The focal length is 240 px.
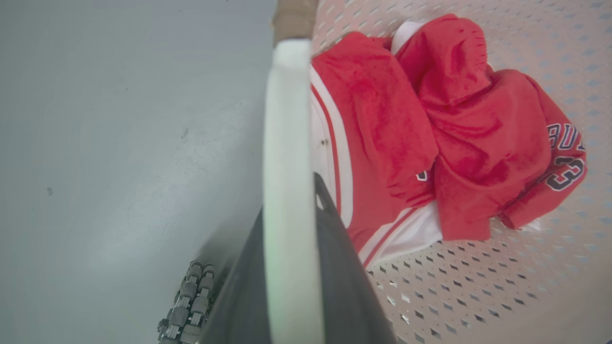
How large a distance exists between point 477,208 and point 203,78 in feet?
1.121

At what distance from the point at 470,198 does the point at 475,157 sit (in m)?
0.041

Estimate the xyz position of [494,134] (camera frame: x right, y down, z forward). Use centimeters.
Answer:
(18.3, -3.0, 22.0)

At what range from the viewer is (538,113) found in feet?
0.708

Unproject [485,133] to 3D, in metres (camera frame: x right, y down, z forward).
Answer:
(0.178, -0.031, 0.225)

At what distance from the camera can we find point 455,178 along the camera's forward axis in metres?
0.231

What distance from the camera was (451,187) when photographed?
0.773 feet

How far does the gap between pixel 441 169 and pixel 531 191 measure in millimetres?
88

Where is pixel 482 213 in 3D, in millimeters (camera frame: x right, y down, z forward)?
(184, 50, 236)

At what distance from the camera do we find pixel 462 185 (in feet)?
0.753

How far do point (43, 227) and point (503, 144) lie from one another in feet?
1.733

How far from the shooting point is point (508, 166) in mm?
224

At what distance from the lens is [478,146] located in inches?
8.84

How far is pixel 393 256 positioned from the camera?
9.30 inches

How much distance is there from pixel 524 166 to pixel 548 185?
28 millimetres

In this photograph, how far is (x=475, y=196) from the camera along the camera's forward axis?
0.228 m

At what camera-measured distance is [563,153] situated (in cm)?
21.2
